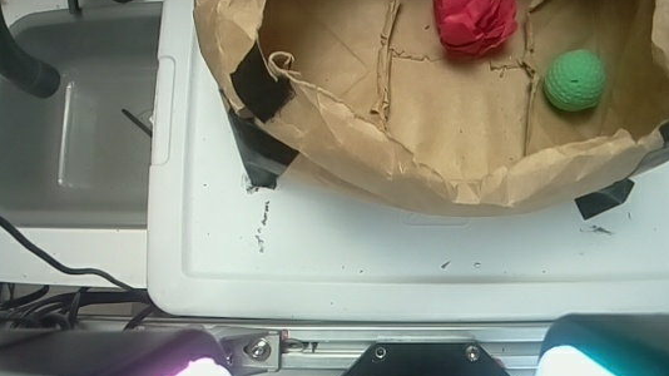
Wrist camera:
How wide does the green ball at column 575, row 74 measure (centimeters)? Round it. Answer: 4 centimeters.
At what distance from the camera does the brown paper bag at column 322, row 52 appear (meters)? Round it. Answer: 0.29 meters.
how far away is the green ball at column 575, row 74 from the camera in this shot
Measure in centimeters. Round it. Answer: 26 centimeters.
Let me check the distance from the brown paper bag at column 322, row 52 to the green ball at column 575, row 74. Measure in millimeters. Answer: 170 millimeters.
